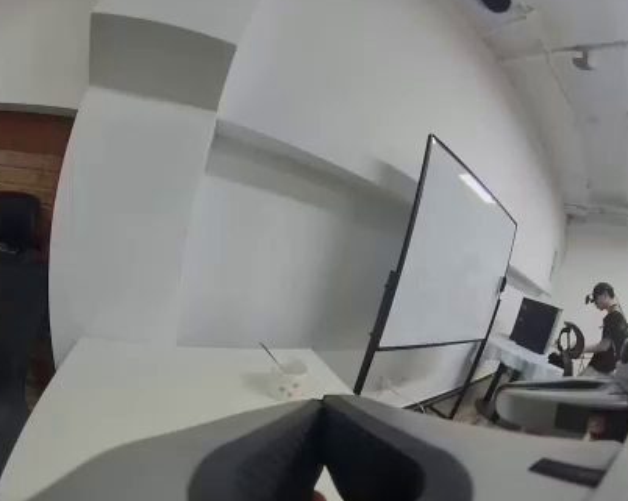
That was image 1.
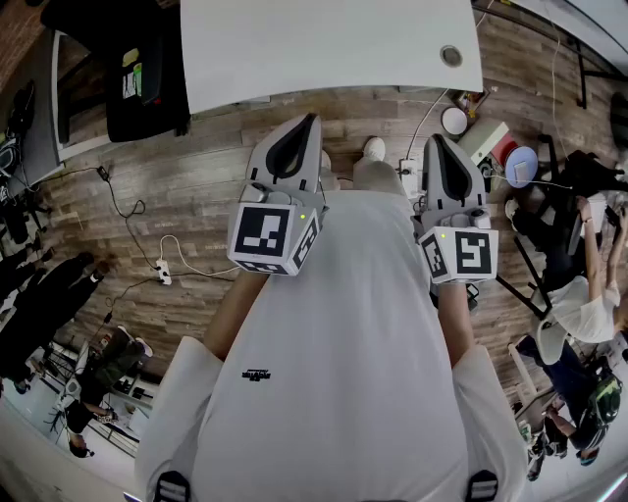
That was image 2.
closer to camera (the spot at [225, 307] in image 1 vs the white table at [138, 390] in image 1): the white table at [138, 390] in image 1
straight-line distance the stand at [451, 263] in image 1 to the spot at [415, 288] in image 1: 24.8 cm
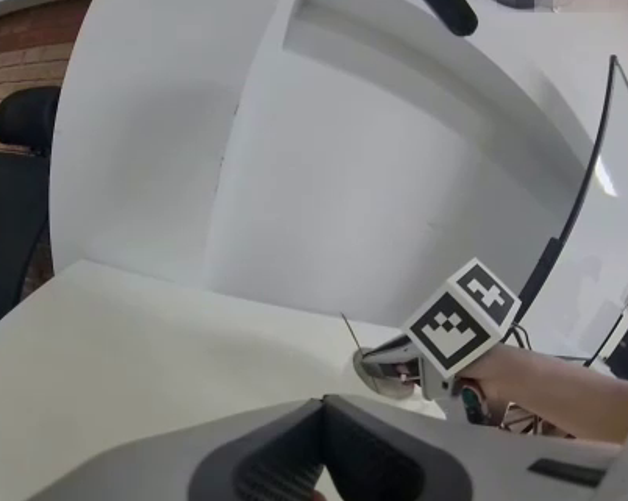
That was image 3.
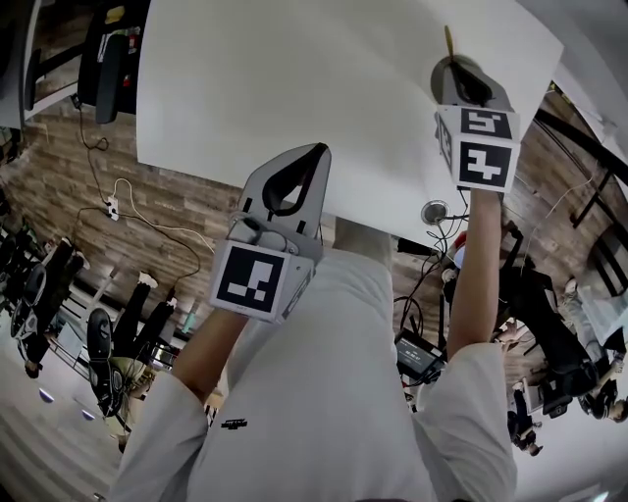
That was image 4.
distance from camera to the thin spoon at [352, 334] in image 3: 51.0 cm
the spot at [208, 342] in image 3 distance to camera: 34.2 cm
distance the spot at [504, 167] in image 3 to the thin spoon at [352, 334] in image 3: 71.5 cm
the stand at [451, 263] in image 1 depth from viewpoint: 98.9 cm
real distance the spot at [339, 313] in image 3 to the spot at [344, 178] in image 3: 41.3 cm
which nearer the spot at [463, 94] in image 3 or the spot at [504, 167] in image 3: the spot at [463, 94] in image 3
